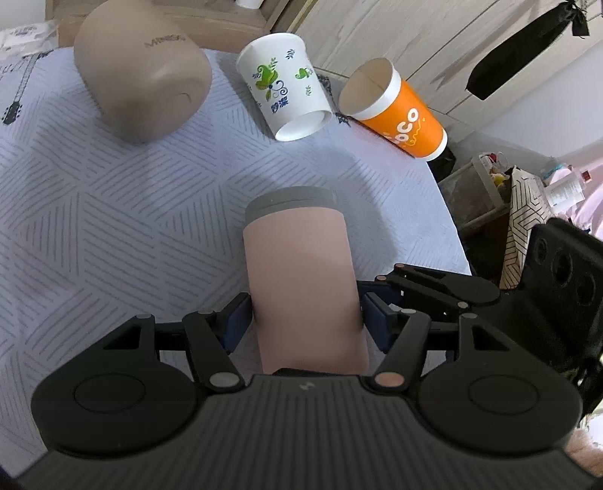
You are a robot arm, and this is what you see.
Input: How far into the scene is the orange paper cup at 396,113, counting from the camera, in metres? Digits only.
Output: 0.270
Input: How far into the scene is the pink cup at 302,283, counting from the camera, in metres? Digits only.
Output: 0.129
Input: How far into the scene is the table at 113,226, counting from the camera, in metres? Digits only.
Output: 0.142
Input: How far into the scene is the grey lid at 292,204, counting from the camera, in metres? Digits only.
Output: 0.144
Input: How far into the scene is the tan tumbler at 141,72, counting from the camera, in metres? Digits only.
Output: 0.116
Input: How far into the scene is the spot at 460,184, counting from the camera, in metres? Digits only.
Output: 1.002
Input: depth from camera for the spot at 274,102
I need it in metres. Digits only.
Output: 0.200
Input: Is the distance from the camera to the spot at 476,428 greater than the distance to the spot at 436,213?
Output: no
